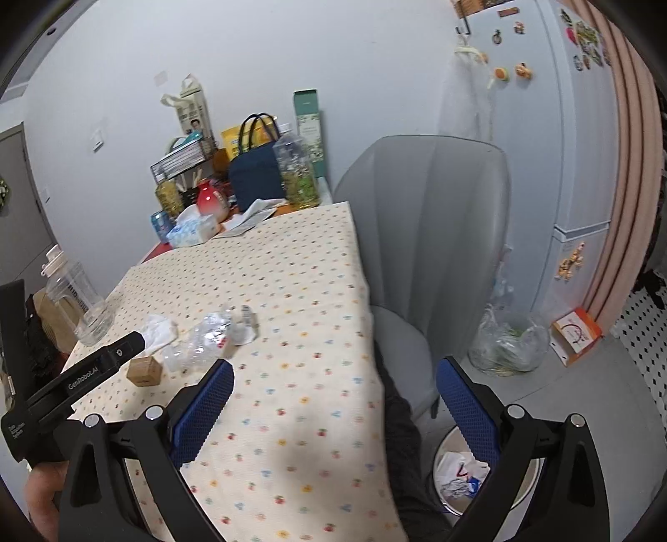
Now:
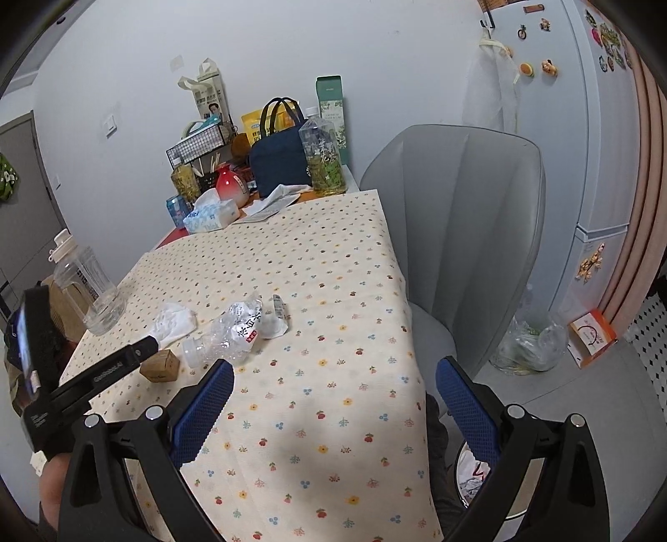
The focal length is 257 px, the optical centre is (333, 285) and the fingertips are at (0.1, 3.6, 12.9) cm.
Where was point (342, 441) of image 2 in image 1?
[299, 436]
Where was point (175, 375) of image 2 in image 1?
[157, 379]
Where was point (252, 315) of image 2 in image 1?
[222, 324]
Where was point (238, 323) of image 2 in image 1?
[210, 331]
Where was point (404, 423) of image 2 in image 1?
[355, 420]
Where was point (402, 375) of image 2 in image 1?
[355, 377]
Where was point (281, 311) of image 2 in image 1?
[249, 320]
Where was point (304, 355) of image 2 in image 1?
[269, 359]
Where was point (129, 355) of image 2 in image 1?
[104, 358]
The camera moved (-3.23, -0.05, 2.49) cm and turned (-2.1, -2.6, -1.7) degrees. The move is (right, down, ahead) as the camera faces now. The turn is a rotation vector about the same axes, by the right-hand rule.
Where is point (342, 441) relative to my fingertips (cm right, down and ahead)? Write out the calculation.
Match in image 1: (299, 436)
Lens distortion: too large to triangulate
Depth by eye: about 17.8 cm
Right of the camera: about 0.7 cm
Down from the camera: about 12.5 cm
From the fingertips = (right, down, depth) - fingertips = (0.7, 12.5, 17.8) - (0.1, 3.6, 12.9) = (0.6, 8.9, 4.9) cm
Between the fingers? no
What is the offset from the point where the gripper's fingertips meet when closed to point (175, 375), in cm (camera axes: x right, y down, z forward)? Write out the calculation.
Match in image 1: (157, 379)
Lens distortion: too large to triangulate
Depth by eye: about 25.7 cm
Right of the camera: about -19.4 cm
Down from the camera: about 10.9 cm
From the fingertips = (right, down, depth) - fingertips = (-19.4, 10.9, 25.7) - (0.1, 3.6, 12.9) = (-19.5, 7.3, 12.8) cm
Between the fingers? no
